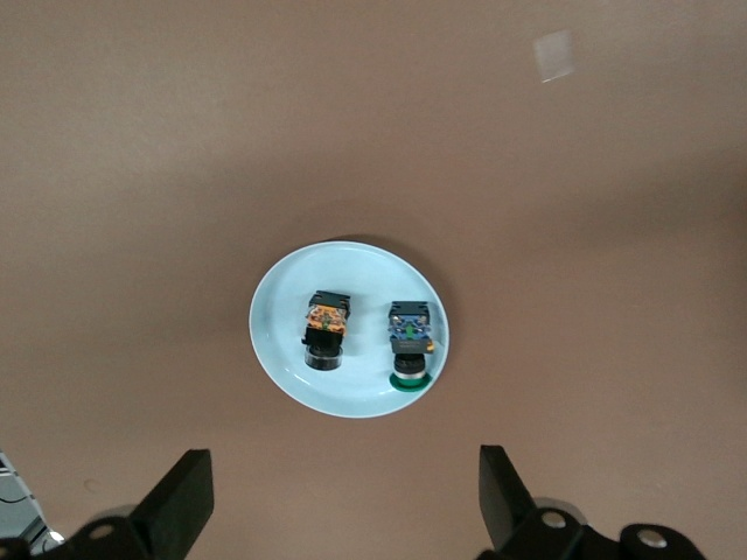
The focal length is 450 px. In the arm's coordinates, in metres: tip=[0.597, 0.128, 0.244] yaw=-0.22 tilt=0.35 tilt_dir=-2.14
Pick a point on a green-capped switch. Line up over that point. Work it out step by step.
Green-capped switch: at (411, 341)
Where the gripper would land: (400, 239)
Gap right in the picture ≈ 0.012 m
Gap up in the picture ≈ -0.081 m
Picture right, in the arm's axes = (cos(yaw), sin(yaw)) = (cos(-0.22), sin(-0.22)) = (0.976, -0.218)
Picture up, in the arm's axes = (-sin(yaw), cos(yaw)) = (0.218, 0.976)
Move = gap right · picture right + gap up · picture up = 0.012 · (0.976, -0.218) + (-0.081) · (0.218, 0.976) = (-0.006, -0.082) m
Target = tip + move = (0.597, 0.128) + (-0.006, -0.082) = (0.591, 0.046) m
Length of the move = √((-0.006)² + (-0.082)²) = 0.082 m
Lined up before the move (within 0.02 m)? 0.082 ≥ 0.02, so no
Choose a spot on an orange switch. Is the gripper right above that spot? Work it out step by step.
Orange switch: at (328, 328)
Where the gripper would land: (400, 239)
Gap right in the picture ≈ -0.060 m
Gap up in the picture ≈ -0.071 m
Picture right, in the arm's axes = (cos(yaw), sin(yaw)) = (cos(-0.22), sin(-0.22)) = (0.976, -0.218)
Picture up, in the arm's axes = (-sin(yaw), cos(yaw)) = (0.218, 0.976)
Move = gap right · picture right + gap up · picture up = -0.060 · (0.976, -0.218) + (-0.071) · (0.218, 0.976) = (-0.074, -0.056) m
Target = tip + move = (0.597, 0.128) + (-0.074, -0.056) = (0.523, 0.072) m
Length of the move = √((-0.074)² + (-0.056)²) = 0.093 m
Lined up (within 0.02 m)? 0.093 ≥ 0.02, so no
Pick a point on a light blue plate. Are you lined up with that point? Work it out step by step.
Light blue plate: at (281, 350)
Where the gripper would land: (400, 239)
Gap right in the picture ≈ -0.115 m
Gap up in the picture ≈ -0.113 m
Picture right, in the arm's axes = (cos(yaw), sin(yaw)) = (cos(-0.22), sin(-0.22)) = (0.976, -0.218)
Picture up, in the arm's axes = (-sin(yaw), cos(yaw)) = (0.218, 0.976)
Move = gap right · picture right + gap up · picture up = -0.115 · (0.976, -0.218) + (-0.113) · (0.218, 0.976) = (-0.137, -0.085) m
Target = tip + move = (0.597, 0.128) + (-0.137, -0.085) = (0.460, 0.043) m
Length of the move = √((-0.137)² + (-0.085)²) = 0.161 m
Lined up (within 0.02 m)? 0.161 ≥ 0.02, so no
